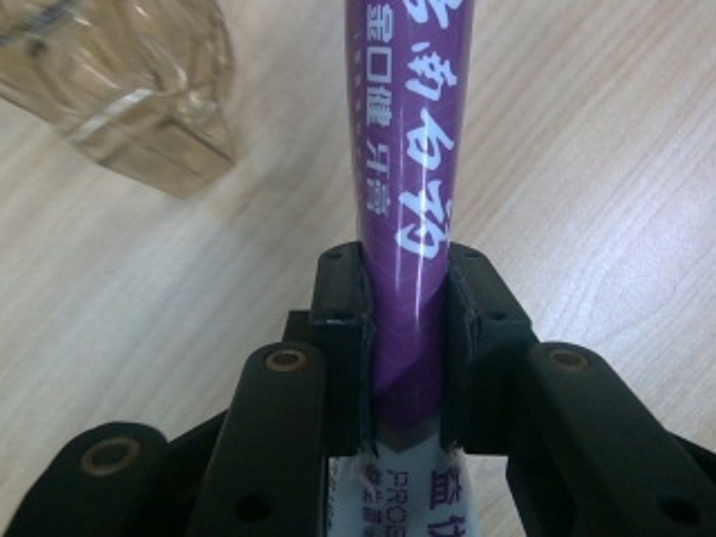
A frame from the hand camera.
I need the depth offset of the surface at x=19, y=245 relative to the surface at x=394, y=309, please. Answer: Roughly 9.9 cm
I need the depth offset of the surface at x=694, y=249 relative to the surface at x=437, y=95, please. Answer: Roughly 9.7 cm
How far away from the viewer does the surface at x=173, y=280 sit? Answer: Roughly 18.1 cm
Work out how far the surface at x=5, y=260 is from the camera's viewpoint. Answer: Roughly 18.5 cm
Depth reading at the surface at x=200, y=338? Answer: Roughly 17.9 cm
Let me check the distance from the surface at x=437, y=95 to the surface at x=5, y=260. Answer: Roughly 18.6 cm
